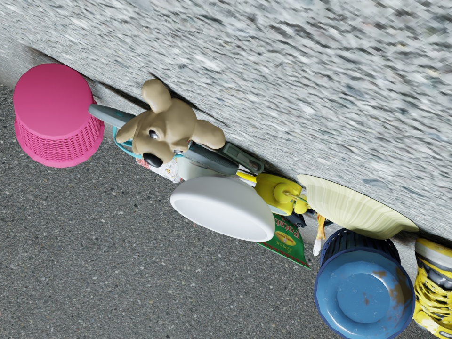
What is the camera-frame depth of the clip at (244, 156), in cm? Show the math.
Edges: (223, 146), (263, 171)
Physical size parallel to the image plane ≈ 7.4 cm
Apparent size = √((263 - 223)² + (171 - 146)²) = 47 px
Focal length ≈ 430 px
Distance = focal length · physical size / apparent size = 430 · 7.4 / 47 = 67.7 cm
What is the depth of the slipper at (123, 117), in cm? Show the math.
Edges: (89, 107), (236, 171)
Physical size parallel to the image plane ≈ 26.8 cm
Apparent size = √((236 - 89)² + (171 - 107)²) = 160 px
Distance = focal length · physical size / apparent size = 430 · 26.8 / 160 = 72.0 cm
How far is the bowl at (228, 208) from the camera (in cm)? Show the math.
Edges: (171, 193), (274, 229)
Physical size parallel to the image plane ≈ 17.9 cm
Apparent size = √((274 - 171)² + (229 - 193)²) = 109 px
Distance = focal length · physical size / apparent size = 430 · 17.9 / 109 = 70.6 cm
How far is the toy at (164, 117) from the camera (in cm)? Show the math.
Edges: (144, 83), (222, 146)
Physical size parallel to the image plane ≈ 13.0 cm
Apparent size = √((222 - 144)² + (146 - 83)²) = 100 px
Distance = focal length · physical size / apparent size = 430 · 13.0 / 100 = 55.9 cm
